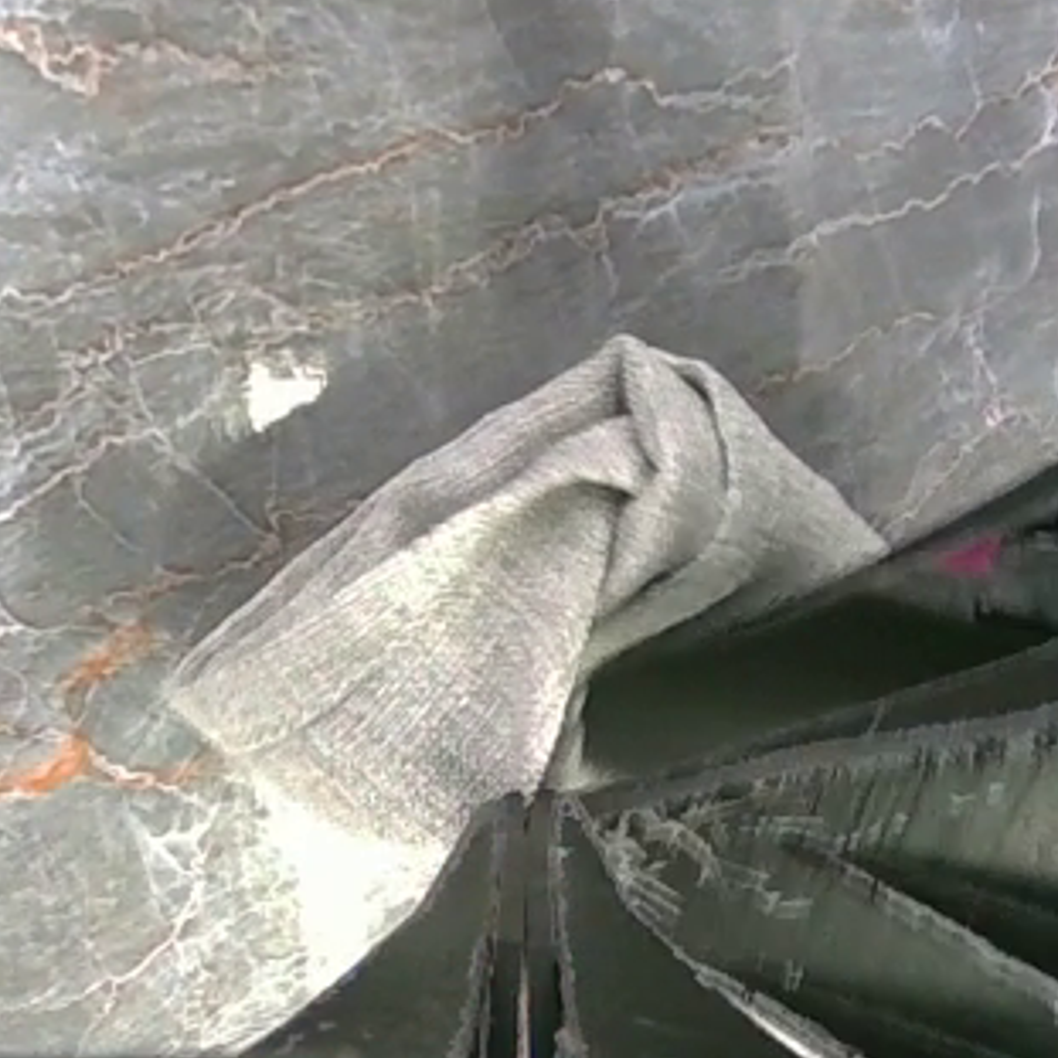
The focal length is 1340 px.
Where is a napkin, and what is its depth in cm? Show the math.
Pixel: (491, 610)
Edges: (260, 792), (762, 423)
Size in pixels = √((762 - 260)² + (792 - 423)²) = 623 px
True size ≈ 7.7 cm
Depth = focal length · true size / size in pixels = 1340 · 7.7 / 623 = 16.6 cm
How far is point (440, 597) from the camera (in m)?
0.149
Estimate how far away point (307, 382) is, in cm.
16.9
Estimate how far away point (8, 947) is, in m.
0.176
